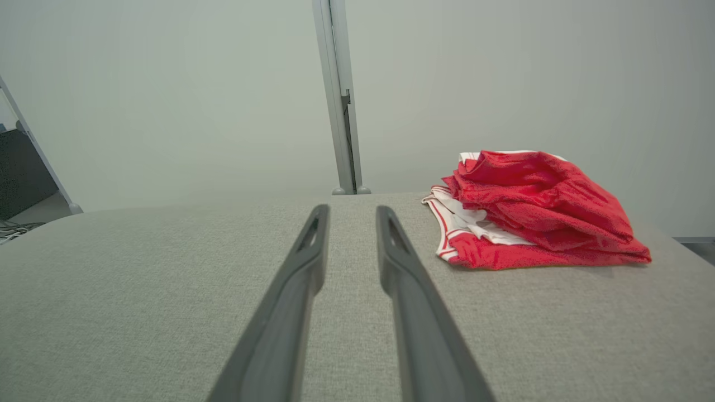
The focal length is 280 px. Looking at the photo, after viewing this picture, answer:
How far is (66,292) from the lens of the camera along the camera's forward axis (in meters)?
0.306

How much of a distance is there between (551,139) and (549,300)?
1.892ft

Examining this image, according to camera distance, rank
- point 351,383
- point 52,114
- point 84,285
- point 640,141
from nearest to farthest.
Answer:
point 351,383
point 84,285
point 640,141
point 52,114

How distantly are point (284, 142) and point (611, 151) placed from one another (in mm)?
828

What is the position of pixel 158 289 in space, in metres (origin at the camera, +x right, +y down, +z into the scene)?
(-0.214, 0.102, 0.293)

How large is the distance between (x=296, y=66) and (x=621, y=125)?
0.784 m

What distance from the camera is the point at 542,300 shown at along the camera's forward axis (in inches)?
9.21

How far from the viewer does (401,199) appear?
1.408ft

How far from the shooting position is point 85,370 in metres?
0.215

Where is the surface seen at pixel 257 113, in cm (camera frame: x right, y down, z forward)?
(-25.3, -21.7, 71.3)

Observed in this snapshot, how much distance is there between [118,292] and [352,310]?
10.46 inches

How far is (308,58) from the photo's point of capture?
0.643 meters

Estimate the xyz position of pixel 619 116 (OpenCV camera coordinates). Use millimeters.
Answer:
(618, -186, 618)

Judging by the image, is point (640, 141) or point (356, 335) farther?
point (640, 141)

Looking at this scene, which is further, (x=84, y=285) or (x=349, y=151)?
(x=349, y=151)

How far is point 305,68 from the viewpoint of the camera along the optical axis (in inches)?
25.75

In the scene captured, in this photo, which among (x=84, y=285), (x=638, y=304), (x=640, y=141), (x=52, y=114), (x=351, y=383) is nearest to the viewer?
(x=351, y=383)

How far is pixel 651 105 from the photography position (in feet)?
1.960

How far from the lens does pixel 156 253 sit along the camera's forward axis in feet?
1.190

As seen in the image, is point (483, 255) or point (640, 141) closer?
point (483, 255)

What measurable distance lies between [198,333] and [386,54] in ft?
2.048

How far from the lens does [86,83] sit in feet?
2.403

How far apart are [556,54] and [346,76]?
0.466 meters
